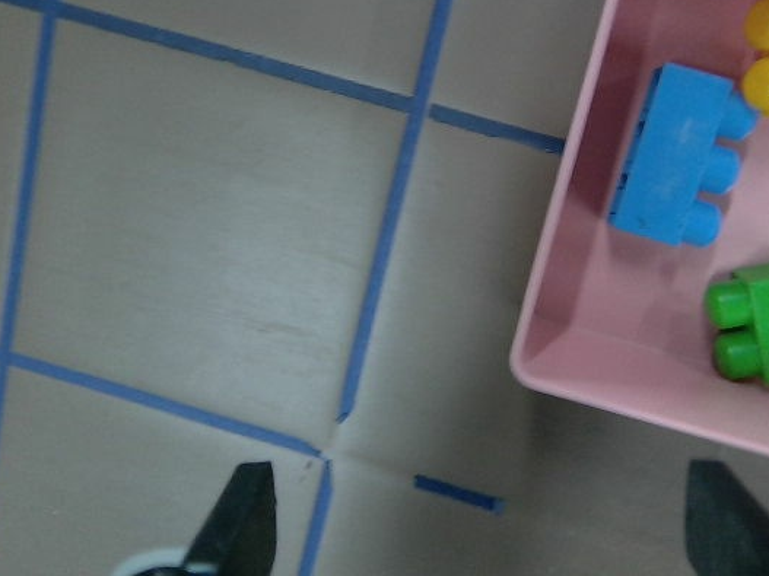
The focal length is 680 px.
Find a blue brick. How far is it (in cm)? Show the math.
Location: (677, 161)
Edge pixels: (657, 239), (712, 75)
Apparent size = √((712 − 657)² + (239 − 75)²) = 173 px
Actual size ≈ 9.4 cm
Depth = focal length × actual size / apparent size = 680 × 9.4 / 173 = 36.9 cm
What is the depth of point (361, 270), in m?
0.435
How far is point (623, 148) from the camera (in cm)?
40.6
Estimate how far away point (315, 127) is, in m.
0.425
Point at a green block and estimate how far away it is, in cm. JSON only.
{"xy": [768, 314], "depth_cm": 37.8}
